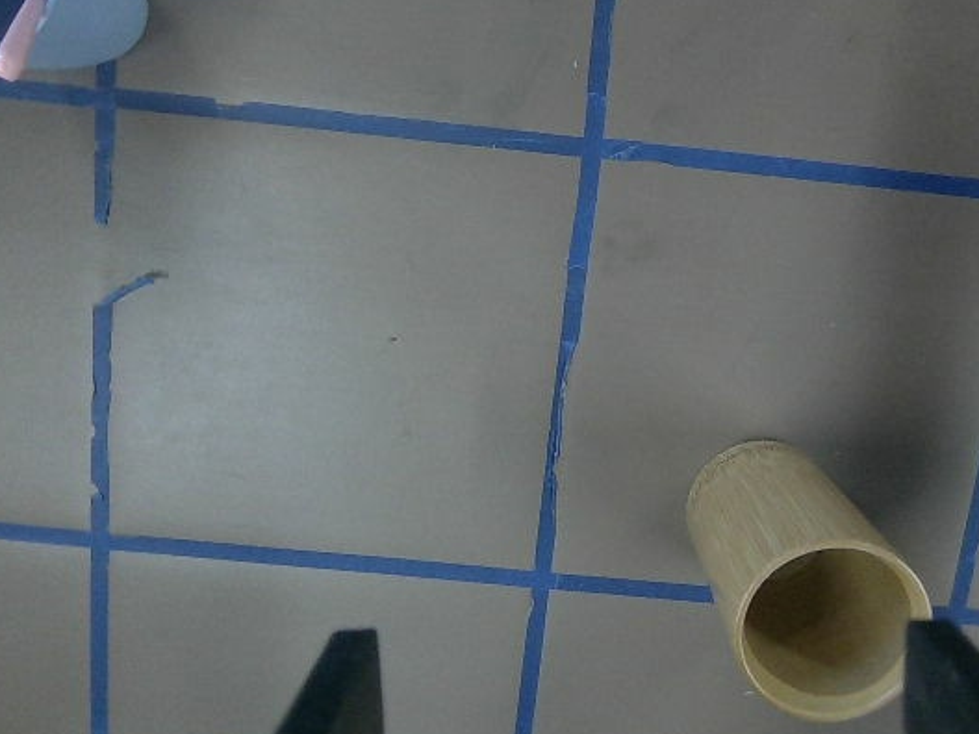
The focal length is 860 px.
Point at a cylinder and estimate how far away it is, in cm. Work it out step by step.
Location: (818, 599)
Edge pixels: (699, 476), (893, 696)
Size in the image = sqrt((893 - 699)**2 + (696 - 476)**2) = 293 px
Actual size ~ 14.2 cm
Distance from the camera = focal length * actual size / size in the image = 860 * 14.2 / 293 = 41.7 cm
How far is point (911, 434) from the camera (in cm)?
47.3
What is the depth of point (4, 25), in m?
0.394
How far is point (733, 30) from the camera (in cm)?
43.1
